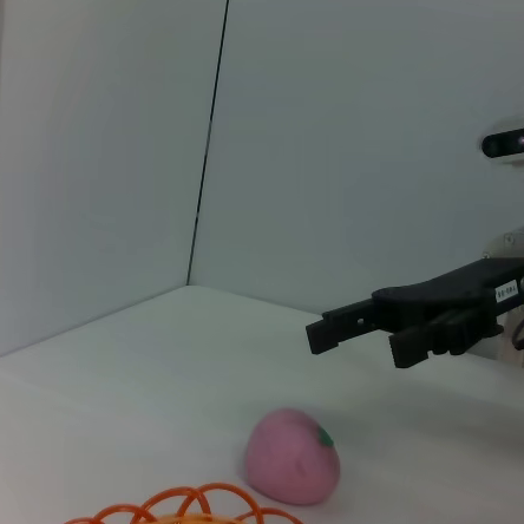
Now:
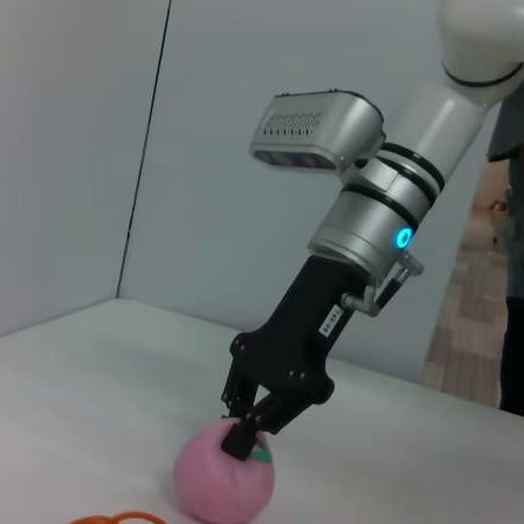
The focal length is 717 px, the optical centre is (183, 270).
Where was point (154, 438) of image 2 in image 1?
[231, 418]
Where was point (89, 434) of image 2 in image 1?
[169, 415]
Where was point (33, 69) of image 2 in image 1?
[103, 69]
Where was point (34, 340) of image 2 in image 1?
[113, 328]
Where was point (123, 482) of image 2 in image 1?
[204, 458]
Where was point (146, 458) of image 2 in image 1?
[225, 436]
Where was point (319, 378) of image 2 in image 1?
moved
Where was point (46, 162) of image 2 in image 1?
[118, 157]
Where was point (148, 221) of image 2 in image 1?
[216, 209]
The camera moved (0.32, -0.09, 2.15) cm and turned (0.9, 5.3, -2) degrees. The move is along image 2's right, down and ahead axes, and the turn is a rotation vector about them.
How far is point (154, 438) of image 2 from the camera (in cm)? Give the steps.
In image 1: (231, 418)
Lens distortion: small
With the camera's turn undone = (231, 418) rotated by (-0.9, -5.3, 2) degrees = (159, 430)
Disparity in y = 430 - 438 = -8 px, too small to triangulate
Depth ≈ 53.8 cm
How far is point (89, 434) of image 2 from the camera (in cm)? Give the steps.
In image 1: (169, 415)
Lens distortion: small
With the camera's turn undone = (169, 415) rotated by (-0.9, -5.3, 2) degrees = (97, 426)
Disparity in x = 97 - 89 = 8 px, too small to triangulate
Depth ≈ 52.4 cm
